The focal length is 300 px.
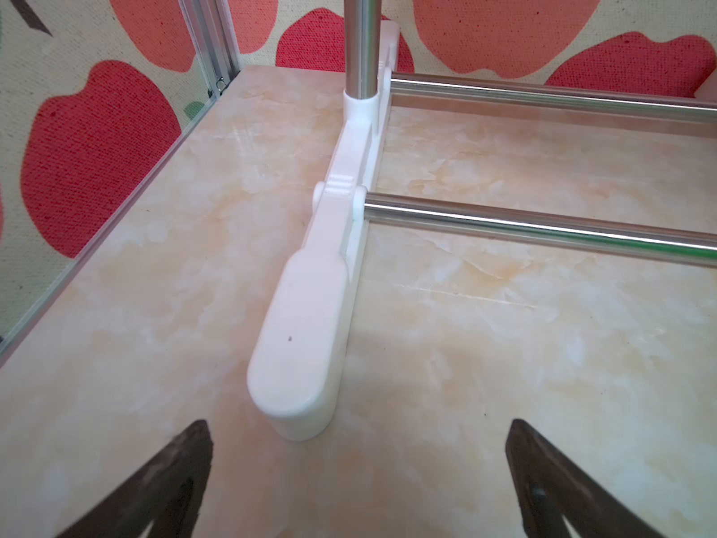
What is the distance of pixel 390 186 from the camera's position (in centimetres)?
24.2

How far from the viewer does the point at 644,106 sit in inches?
10.20

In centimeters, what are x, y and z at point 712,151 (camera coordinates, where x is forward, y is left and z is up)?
(27.2, -32.5, 10.1)

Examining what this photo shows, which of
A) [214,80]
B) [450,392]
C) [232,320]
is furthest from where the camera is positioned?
[214,80]

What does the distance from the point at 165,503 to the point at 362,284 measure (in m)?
0.13

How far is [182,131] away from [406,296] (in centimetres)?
34.1

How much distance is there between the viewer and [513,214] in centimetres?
17.3

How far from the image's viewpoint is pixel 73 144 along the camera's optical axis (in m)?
0.24

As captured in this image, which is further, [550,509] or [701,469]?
[701,469]

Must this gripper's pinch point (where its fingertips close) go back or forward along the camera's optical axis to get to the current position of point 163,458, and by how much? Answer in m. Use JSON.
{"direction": "back", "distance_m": 0.020}

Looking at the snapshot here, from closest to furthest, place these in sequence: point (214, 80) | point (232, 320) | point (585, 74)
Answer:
point (232, 320) → point (585, 74) → point (214, 80)

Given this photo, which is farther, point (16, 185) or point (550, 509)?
point (16, 185)

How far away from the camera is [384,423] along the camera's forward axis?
5.74 inches

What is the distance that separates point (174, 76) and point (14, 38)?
15.2 cm

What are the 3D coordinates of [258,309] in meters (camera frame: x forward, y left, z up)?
(0.179, 0.059, -0.022)

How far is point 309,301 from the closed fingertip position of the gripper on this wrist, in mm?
55

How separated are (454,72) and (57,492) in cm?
45.9

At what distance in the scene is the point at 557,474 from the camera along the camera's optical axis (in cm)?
7.3

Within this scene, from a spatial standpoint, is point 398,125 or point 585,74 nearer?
point 398,125

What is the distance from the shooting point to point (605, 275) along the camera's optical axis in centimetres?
19.6

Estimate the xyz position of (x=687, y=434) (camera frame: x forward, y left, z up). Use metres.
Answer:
(0.145, -0.158, -0.074)

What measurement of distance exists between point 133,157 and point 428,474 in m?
0.35

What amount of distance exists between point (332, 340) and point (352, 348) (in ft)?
0.15

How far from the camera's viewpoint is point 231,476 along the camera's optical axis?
0.13 meters

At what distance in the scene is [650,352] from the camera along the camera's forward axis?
0.17 m

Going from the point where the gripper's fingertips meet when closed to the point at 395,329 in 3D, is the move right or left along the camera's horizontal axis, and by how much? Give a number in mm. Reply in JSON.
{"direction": "right", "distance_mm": 20}

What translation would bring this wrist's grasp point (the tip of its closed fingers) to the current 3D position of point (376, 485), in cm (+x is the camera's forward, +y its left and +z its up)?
(3.6, -0.7, -3.9)
